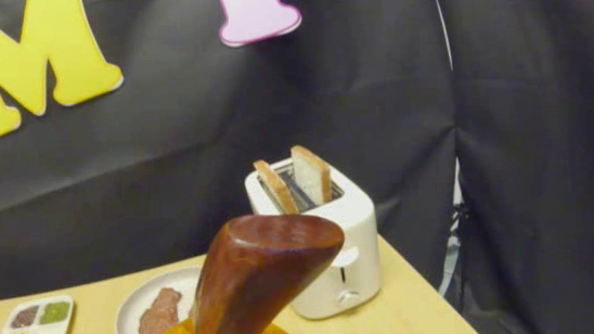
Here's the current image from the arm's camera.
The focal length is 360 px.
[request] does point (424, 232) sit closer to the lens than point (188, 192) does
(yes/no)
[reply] no
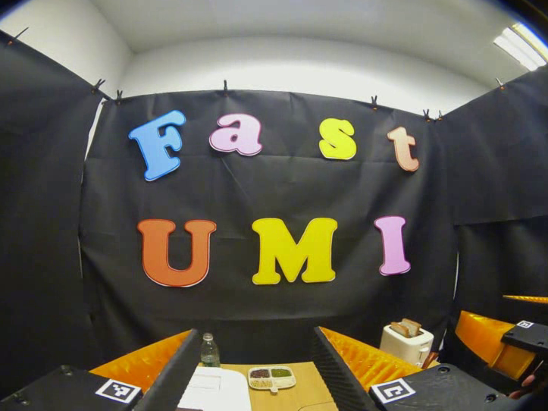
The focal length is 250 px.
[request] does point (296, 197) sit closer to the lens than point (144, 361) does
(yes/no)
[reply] no
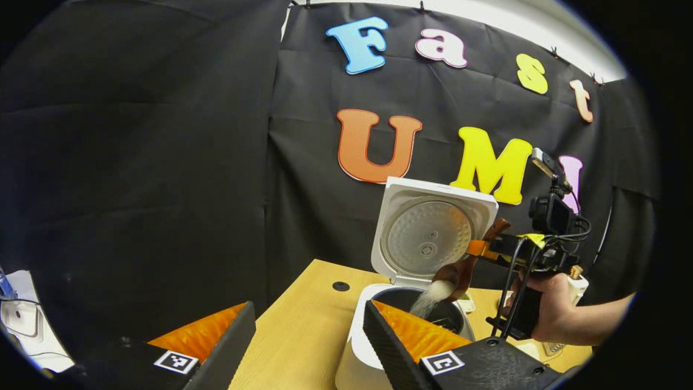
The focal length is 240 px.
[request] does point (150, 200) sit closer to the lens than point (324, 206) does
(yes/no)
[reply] yes
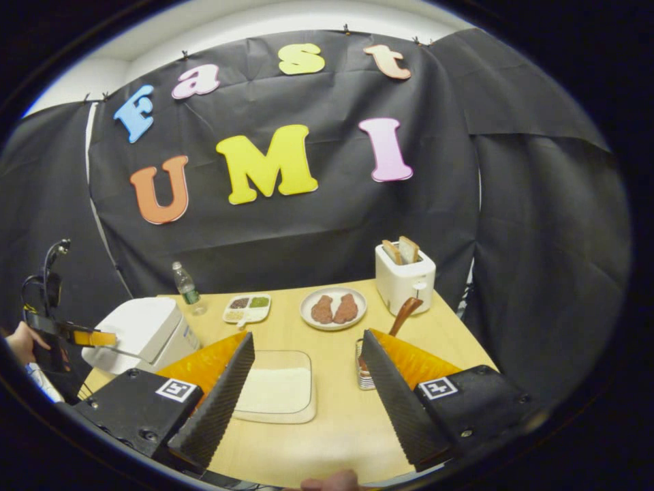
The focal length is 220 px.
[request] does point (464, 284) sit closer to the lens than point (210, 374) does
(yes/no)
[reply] no
